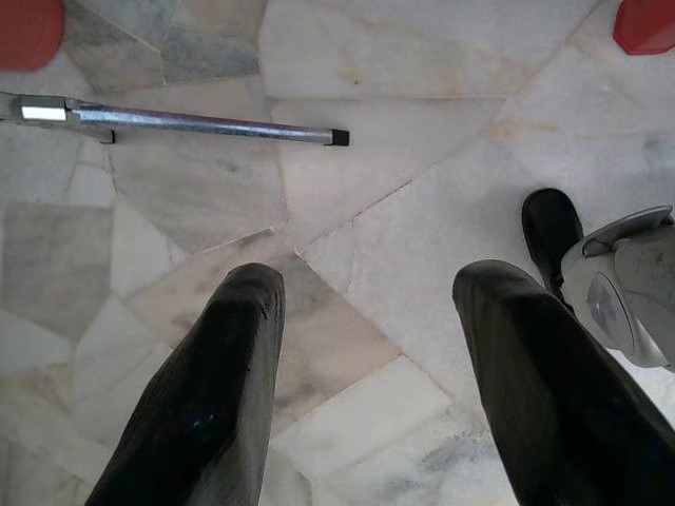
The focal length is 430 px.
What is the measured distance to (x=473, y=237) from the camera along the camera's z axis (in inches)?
24.82

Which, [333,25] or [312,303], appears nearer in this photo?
[333,25]

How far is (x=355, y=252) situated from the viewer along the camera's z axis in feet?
2.190

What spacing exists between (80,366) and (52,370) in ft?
0.257

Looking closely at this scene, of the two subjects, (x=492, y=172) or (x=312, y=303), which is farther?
(x=312, y=303)

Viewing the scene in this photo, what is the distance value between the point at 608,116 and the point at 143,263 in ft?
2.485

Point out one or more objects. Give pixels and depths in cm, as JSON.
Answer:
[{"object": "metal pole", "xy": [180, 120], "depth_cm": 48.0}, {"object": "marble floor", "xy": [401, 138], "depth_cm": 62.6}]

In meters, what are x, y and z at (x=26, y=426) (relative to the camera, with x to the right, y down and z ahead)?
(-0.682, 0.370, 0.924)

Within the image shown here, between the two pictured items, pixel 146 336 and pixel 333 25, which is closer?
pixel 333 25

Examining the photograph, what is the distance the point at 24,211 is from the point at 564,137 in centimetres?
94.0

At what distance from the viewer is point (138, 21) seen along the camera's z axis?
674mm

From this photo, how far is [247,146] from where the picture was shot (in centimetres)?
67.1

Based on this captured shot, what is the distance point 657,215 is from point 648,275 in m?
0.047

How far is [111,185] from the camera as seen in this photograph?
74.3cm

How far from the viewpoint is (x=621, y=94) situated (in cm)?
56.8

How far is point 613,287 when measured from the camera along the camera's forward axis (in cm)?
30.2

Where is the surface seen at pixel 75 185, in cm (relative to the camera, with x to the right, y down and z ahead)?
(-48.0, -12.5, 76.4)

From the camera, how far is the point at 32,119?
1.304 ft
